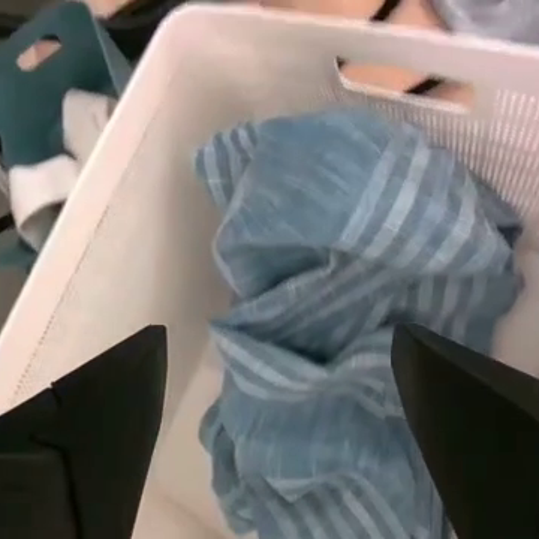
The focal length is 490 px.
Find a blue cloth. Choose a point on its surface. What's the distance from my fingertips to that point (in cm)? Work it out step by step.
Where the fingertips would meet: at (292, 352), depth: about 10.9 cm
Blue cloth: at (364, 240), depth: about 25.1 cm
Ahead = object depth - fingertip depth = 25.1 - 10.9 = 14.2 cm
Right of the fingertips: about 5.1 cm
Down from the fingertips: about -3.3 cm
Total distance = sqrt(ahead^2 + right^2 + down^2) = sqrt(14.2^2 + 5.1^2 + (-3.3)^2) = 15.4 cm
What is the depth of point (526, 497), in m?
0.07
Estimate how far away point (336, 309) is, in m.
0.31
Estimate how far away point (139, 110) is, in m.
0.31
